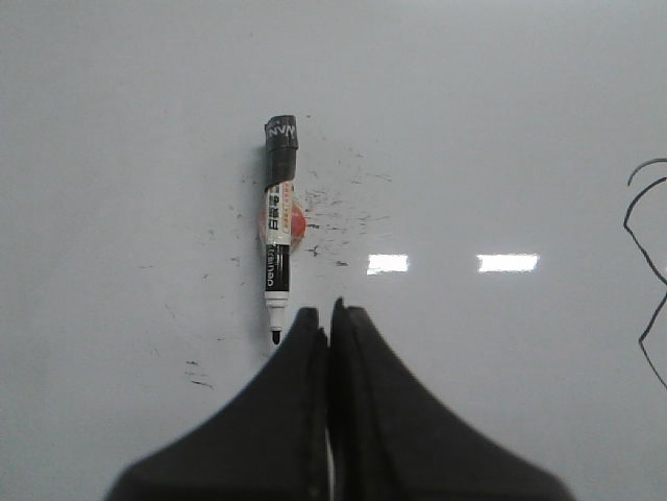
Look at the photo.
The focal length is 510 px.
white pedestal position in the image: Not in the image.
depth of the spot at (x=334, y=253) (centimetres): 33.2
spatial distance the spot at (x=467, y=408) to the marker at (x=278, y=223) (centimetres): 16.6
